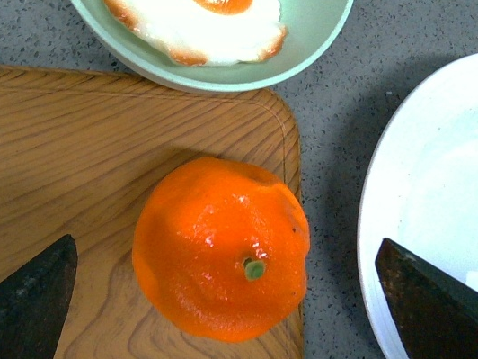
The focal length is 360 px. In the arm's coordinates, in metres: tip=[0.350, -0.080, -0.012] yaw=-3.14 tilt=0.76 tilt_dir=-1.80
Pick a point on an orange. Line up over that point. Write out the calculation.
Orange: at (219, 246)
Where the gripper would land: (205, 250)
Error right in the image ≈ 0.005 m
Error up in the image ≈ 0.002 m
Image right, in the arm's axes = (cos(yaw), sin(yaw)) = (cos(-3.14), sin(-3.14)) = (-1.000, -0.002)
Image up, in the arm's axes = (-sin(yaw), cos(yaw)) = (0.002, -1.000)
Move = error right × image right + error up × image up = 0.005 × (-1.000, -0.002) + 0.002 × (0.002, -1.000) = (-0.005, -0.002) m
Goal = tip + move = (0.350, -0.080) + (-0.005, -0.002) = (0.345, -0.082) m
Length of the move = √((-0.005)² + (-0.002)²) = 0.005 m
Lined up to begin with (within 0.02 m)? 0.005 < 0.02, so yes
